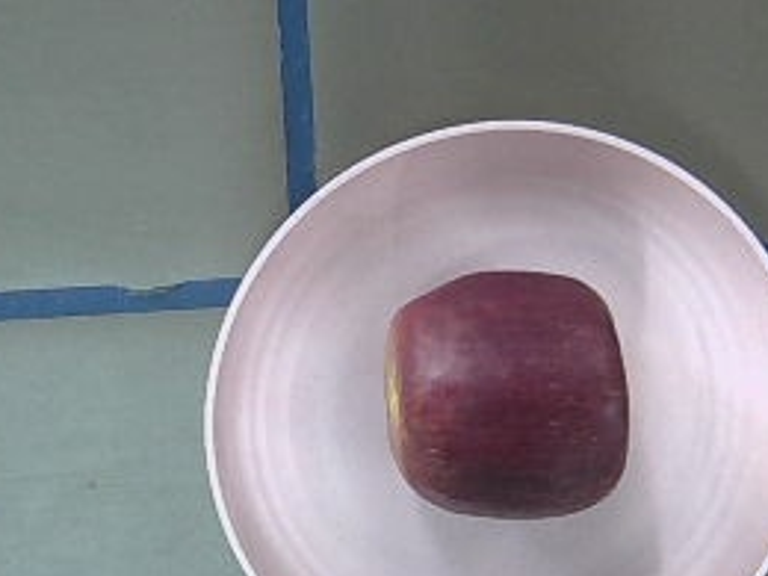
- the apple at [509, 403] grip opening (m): 0.069
